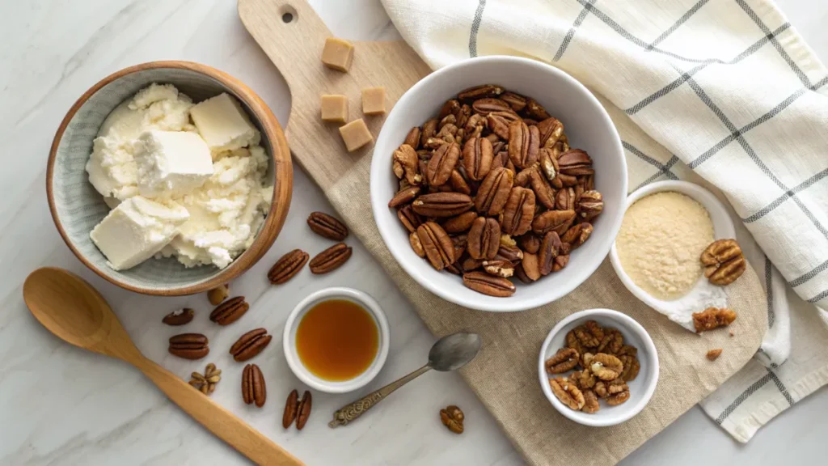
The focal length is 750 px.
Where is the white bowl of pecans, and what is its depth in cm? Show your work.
Position in the image: (497, 184)
Edges: (386, 121), (612, 243)
Apparent size = √((612 − 386)² + (243 − 121)²) = 257 px
Physical size ≈ 17.7 cm
Depth = focal length × physical size ÷ apparent size = 750 × 17.7 ÷ 257 = 51.7 cm
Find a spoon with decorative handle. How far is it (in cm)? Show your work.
Position in the image: (437, 361)
Edges: (328, 425), (479, 336)
Apparent size = √((479 − 328)² + (425 − 336)²) = 175 px
Physical size ≈ 13.5 cm
Depth = focal length × physical size ÷ apparent size = 750 × 13.5 ÷ 175 = 57.9 cm
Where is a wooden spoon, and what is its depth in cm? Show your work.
Position in the image: (110, 339)
Edges: (28, 277), (302, 463)
Apparent size = √((302 − 28)² + (463 − 277)²) = 331 px
Physical size ≈ 26.9 cm
Depth = focal length × physical size ÷ apparent size = 750 × 26.9 ÷ 331 = 61.0 cm
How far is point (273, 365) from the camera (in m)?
0.628
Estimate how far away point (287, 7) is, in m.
0.597
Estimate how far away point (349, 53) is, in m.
0.586
